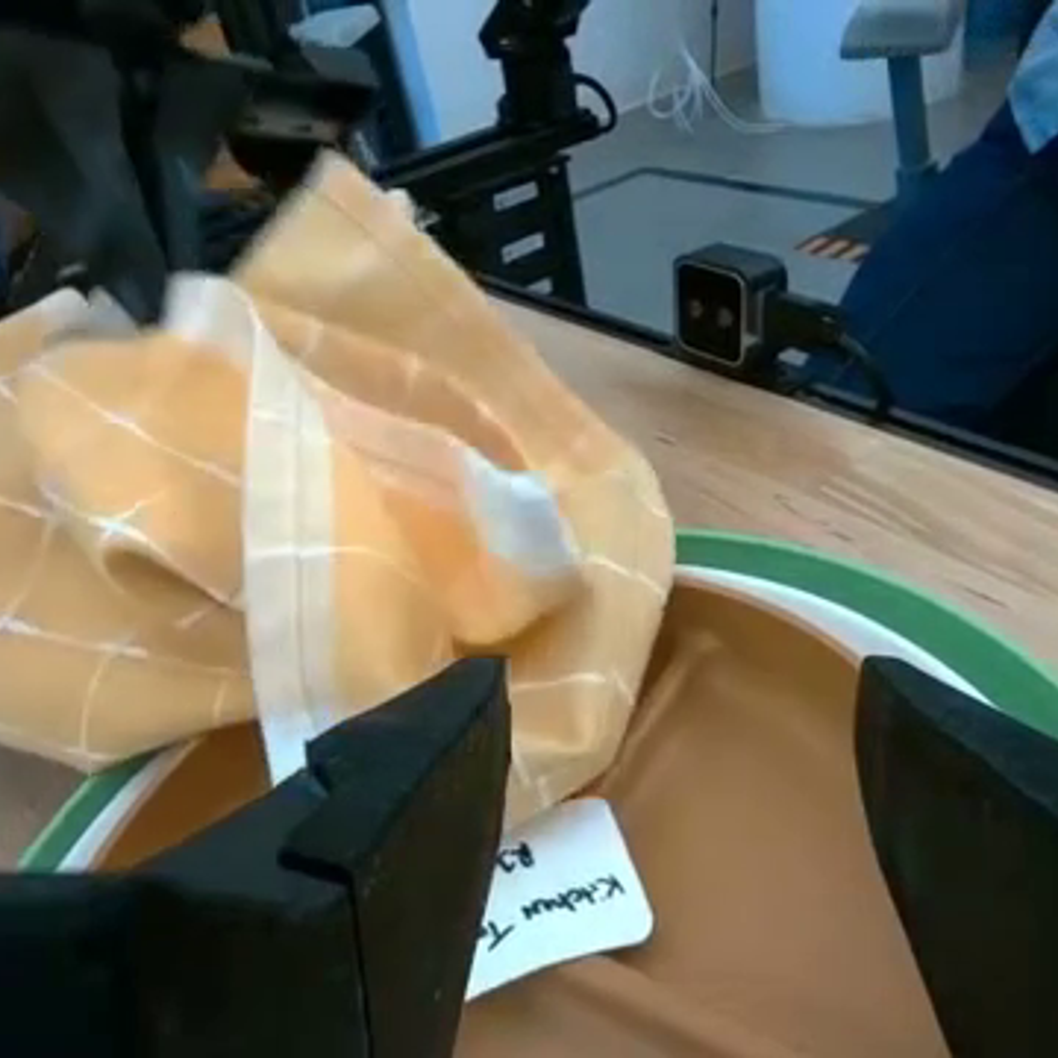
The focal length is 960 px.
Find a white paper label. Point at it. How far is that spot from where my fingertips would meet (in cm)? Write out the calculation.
Where the fingertips would meet: at (654, 705), depth ≈ 11.0 cm
White paper label: at (568, 906), depth ≈ 20.4 cm
Forward = object depth − fingertip depth = 20.4 − 11.0 = 9.4 cm
Right of the fingertips ≈ -0.9 cm
Down from the fingertips ≈ 6.0 cm
Distance = √(forward² + right² + down²) = √(9.4² + (-0.9)² + 6.0²) = 11.2 cm
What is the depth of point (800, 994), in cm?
19.0
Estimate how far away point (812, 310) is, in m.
0.413
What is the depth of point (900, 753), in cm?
9.0
